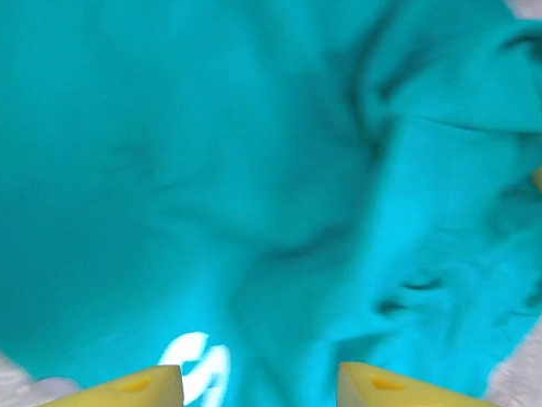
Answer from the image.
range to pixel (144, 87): 17.6 cm
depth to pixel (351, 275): 17.2 cm
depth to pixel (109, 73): 17.2 cm
